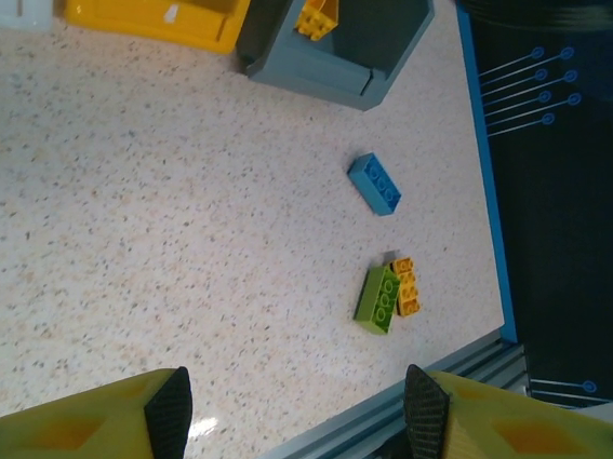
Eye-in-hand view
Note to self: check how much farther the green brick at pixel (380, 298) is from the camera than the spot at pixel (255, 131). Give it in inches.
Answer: 2.3 inches
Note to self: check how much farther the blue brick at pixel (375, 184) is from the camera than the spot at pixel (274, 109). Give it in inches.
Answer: 2.4 inches
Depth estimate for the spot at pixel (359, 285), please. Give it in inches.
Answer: 17.4 inches
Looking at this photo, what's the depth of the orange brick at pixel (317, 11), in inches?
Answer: 15.6 inches
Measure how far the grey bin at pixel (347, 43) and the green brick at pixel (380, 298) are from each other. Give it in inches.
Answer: 10.7 inches
